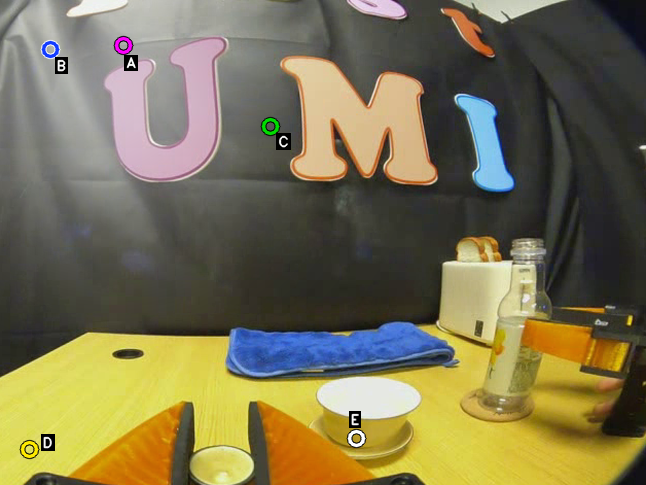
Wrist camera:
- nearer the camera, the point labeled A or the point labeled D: the point labeled D
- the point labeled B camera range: 44.9 centimetres
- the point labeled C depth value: 59.2 centimetres
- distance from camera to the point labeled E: 21.3 centimetres
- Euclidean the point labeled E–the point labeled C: 58.0 centimetres
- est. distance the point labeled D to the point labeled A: 83.1 centimetres
